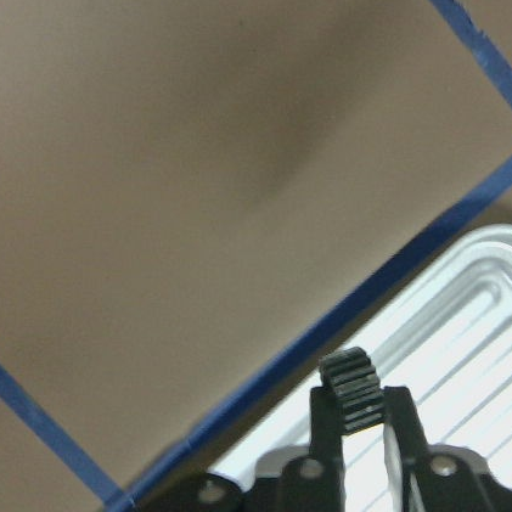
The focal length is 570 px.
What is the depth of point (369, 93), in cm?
22.9
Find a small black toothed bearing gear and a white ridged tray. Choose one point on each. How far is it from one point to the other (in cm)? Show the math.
Small black toothed bearing gear: pixel (347, 371), depth: about 15.5 cm
White ridged tray: pixel (499, 326), depth: about 24.0 cm
Offset across the image: about 6.9 cm
Depth offset = 24.0 - 15.5 = 8.5 cm
Total distance = sqrt(offset across the image^2 + depth offset^2) = sqrt(6.9^2 + 8.5^2) = 10.9 cm
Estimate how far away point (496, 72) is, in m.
0.230
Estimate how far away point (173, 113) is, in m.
0.227
